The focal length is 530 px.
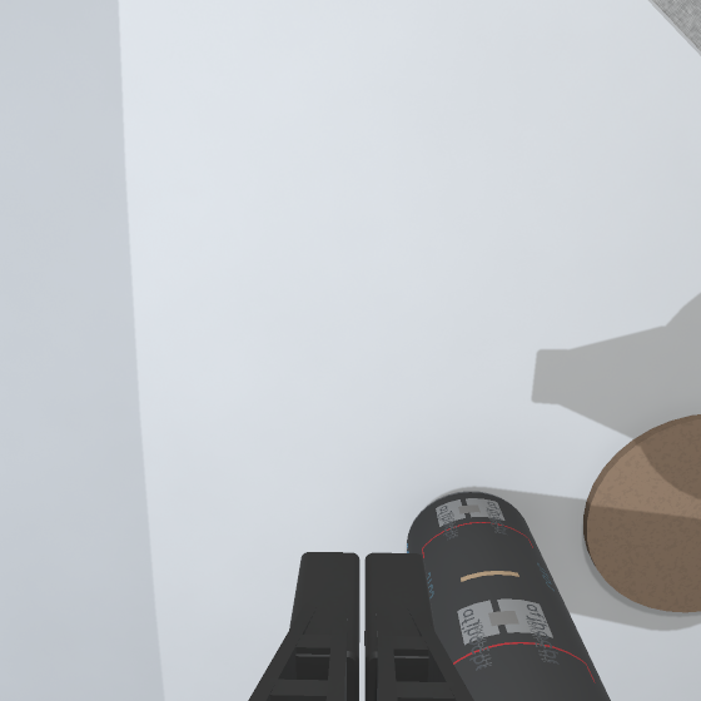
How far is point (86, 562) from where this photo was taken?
0.242 meters

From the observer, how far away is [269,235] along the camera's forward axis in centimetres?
19.6

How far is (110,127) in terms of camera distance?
0.187 metres

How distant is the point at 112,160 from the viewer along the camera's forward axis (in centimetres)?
19.0

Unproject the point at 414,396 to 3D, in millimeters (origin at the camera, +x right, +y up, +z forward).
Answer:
(26, -18, 212)

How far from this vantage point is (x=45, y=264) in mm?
202

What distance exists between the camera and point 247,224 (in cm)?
19.5

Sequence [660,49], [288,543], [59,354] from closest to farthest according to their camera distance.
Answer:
1. [660,49]
2. [59,354]
3. [288,543]

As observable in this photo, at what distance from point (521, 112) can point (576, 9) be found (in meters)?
0.034

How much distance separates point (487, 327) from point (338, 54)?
11.0 cm

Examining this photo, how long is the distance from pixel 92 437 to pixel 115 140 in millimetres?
120

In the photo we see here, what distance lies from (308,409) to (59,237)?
116 millimetres

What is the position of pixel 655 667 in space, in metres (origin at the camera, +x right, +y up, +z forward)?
(0.144, -0.150, 0.248)

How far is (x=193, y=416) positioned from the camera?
218 mm

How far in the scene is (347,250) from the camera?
0.645ft

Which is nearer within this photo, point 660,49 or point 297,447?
point 660,49

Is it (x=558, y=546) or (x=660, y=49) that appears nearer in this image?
(x=660, y=49)
